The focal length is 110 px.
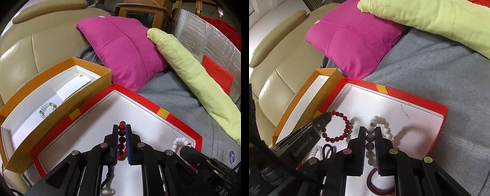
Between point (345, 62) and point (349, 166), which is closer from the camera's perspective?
point (349, 166)

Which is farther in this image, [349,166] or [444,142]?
[444,142]

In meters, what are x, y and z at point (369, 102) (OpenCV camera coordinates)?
(0.000, 0.009, 0.231)

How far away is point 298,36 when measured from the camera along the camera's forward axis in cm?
48.1

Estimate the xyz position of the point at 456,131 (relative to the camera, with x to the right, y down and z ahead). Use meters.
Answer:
(0.126, 0.047, 0.121)

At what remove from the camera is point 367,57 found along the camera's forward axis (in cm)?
29.8

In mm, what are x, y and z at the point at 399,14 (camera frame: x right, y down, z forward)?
(77, -214, 222)

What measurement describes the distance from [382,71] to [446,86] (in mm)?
146

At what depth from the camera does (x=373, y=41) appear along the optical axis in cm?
29.8

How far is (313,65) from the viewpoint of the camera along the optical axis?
456 millimetres

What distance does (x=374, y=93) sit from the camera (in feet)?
0.777

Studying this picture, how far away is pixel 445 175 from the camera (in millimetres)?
43

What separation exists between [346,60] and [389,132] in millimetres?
239

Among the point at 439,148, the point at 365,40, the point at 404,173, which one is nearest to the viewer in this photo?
the point at 404,173

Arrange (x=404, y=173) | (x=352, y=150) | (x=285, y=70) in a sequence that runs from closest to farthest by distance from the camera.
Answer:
(x=404, y=173), (x=352, y=150), (x=285, y=70)

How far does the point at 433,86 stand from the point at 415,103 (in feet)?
0.194

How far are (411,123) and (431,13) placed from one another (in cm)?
25.0

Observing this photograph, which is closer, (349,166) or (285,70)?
(349,166)

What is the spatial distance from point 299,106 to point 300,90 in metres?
0.077

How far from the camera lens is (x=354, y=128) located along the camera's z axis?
212 mm

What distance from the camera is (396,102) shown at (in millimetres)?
197

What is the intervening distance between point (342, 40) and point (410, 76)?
0.746ft

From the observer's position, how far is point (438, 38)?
241 millimetres
